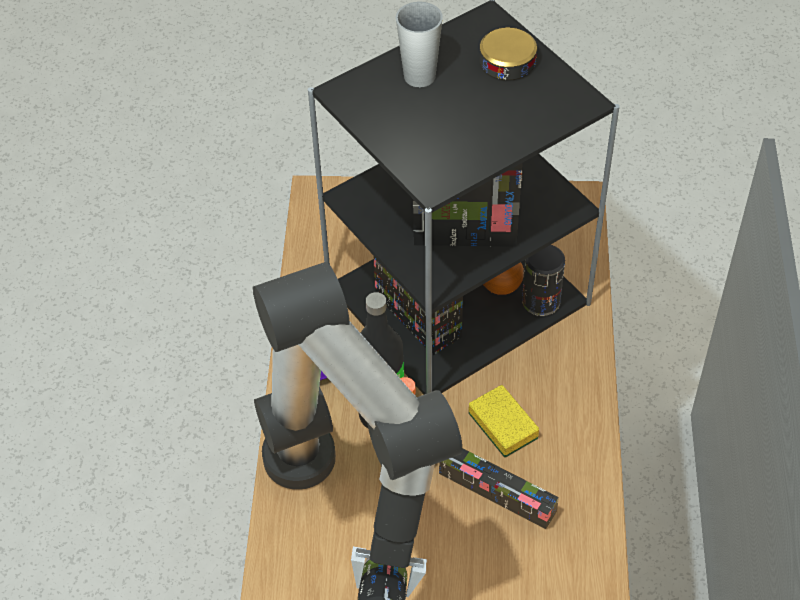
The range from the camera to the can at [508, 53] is 7 feet.
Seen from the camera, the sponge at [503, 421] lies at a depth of 7 feet.
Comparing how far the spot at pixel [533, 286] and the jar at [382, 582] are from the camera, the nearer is the jar at [382, 582].
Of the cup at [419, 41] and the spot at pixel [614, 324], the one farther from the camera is the spot at pixel [614, 324].
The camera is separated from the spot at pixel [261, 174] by 12 feet.
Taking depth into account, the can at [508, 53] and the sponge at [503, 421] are 2 feet apart.
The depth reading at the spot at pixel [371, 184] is 8 feet.
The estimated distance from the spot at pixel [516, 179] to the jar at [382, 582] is 2 feet.
